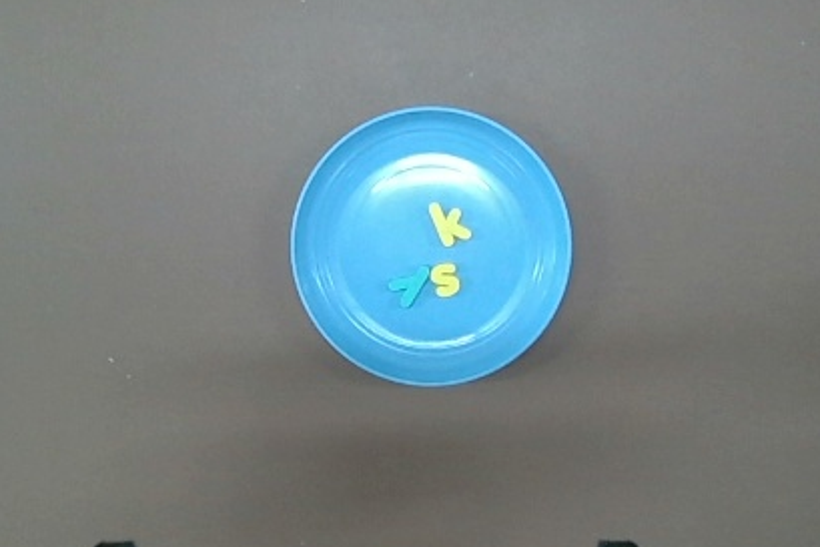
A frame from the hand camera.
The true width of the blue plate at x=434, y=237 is 0.195 m.
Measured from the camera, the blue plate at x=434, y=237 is 0.563 m away.
